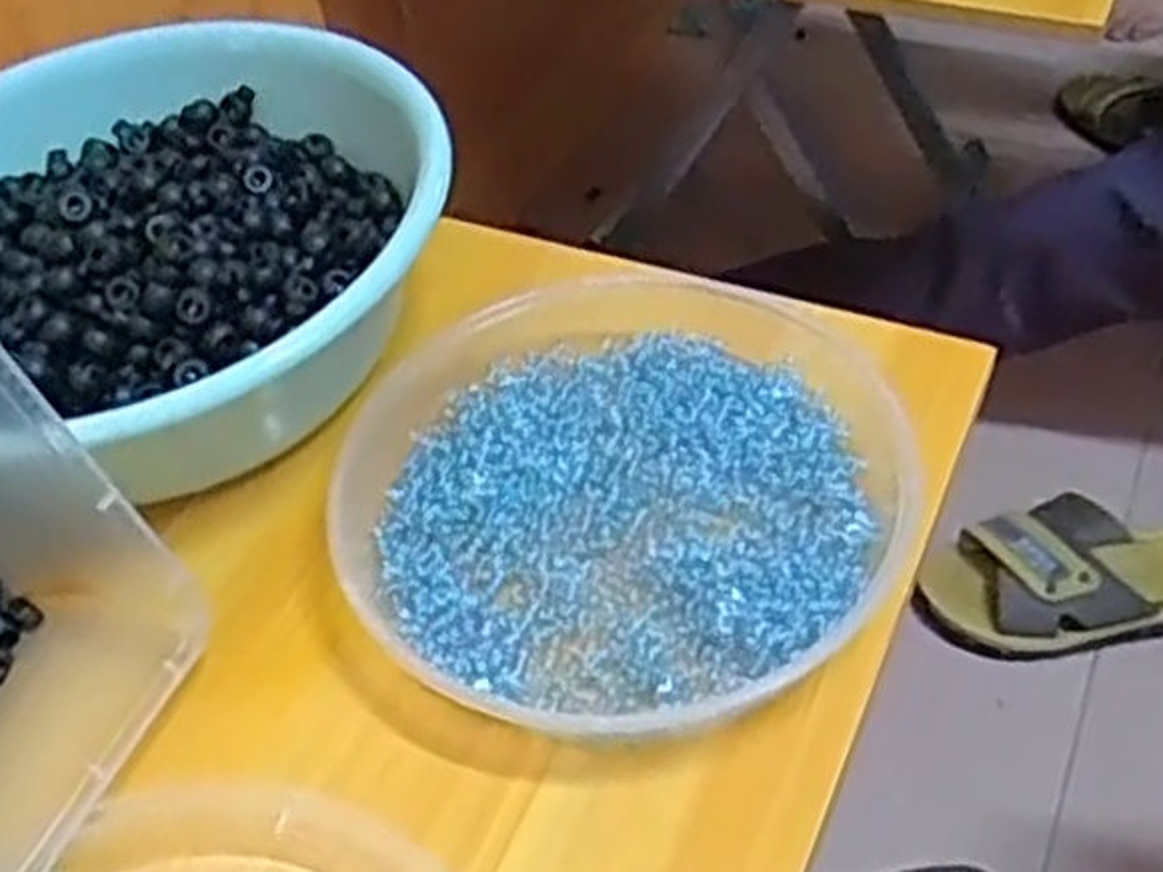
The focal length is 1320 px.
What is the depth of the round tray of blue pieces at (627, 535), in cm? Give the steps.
Edge pixels: (327, 497), (922, 497)
Physical size ≈ 24.3 cm
Size in the image = 922 - 327 = 595 px
Depth = focal length · physical size / size in the image = 1320 · 24.3 / 595 = 53.9 cm
